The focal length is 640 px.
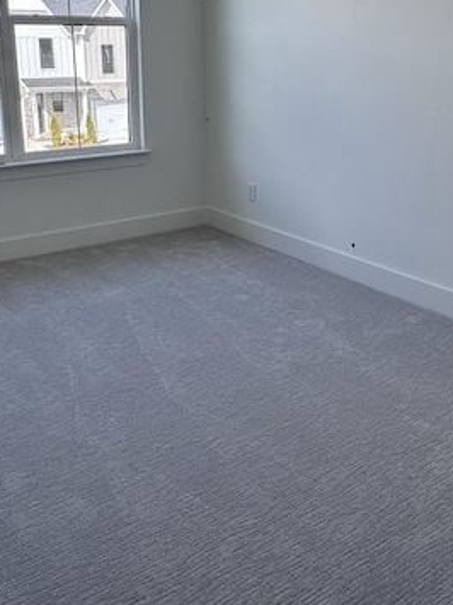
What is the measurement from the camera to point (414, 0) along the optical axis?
3.02 metres

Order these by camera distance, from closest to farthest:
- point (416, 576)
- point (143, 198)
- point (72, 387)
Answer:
point (416, 576)
point (72, 387)
point (143, 198)

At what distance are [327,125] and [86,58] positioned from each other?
1.69 metres

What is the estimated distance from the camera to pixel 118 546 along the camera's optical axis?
1839mm

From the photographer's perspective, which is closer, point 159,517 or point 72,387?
point 159,517

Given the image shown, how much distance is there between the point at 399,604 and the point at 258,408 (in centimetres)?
94

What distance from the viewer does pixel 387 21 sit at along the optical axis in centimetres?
318

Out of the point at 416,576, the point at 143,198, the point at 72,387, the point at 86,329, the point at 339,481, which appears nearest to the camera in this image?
the point at 416,576

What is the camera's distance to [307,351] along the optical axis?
2937mm

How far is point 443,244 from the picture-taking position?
3240mm

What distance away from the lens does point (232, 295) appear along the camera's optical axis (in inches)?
140

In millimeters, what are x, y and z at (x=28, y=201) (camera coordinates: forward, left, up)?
(4098, 1315, 678)

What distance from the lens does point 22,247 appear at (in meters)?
4.15

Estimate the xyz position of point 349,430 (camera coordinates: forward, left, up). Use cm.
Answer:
(236, -44, -44)

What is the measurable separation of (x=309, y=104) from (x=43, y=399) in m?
2.35

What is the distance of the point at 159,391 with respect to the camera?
8.59 ft

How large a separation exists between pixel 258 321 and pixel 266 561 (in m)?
1.56

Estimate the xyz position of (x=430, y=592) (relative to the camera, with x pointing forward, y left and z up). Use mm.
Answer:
(1709, -504, -711)

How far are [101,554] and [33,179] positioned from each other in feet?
9.35

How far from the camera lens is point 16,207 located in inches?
160

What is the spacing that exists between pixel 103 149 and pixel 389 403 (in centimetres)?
273

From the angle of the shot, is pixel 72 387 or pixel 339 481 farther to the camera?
pixel 72 387

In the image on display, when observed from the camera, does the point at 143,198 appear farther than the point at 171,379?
Yes
